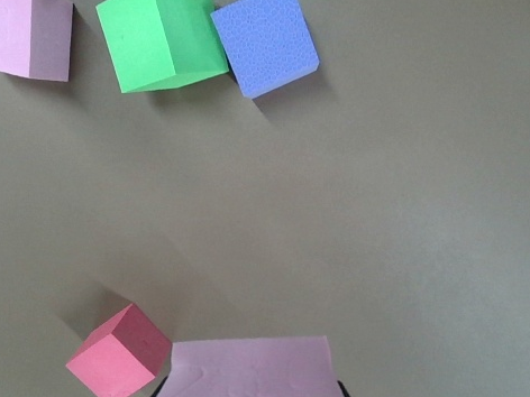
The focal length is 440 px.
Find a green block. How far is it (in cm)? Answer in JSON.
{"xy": [160, 33], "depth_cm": 29.0}
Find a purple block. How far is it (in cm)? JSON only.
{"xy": [266, 48], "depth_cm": 30.9}
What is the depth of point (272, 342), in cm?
17.3
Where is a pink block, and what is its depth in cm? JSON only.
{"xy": [244, 386], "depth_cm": 14.4}
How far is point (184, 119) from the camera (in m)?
0.382
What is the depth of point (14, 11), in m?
0.305
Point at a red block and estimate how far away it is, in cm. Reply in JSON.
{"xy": [118, 354], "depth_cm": 38.9}
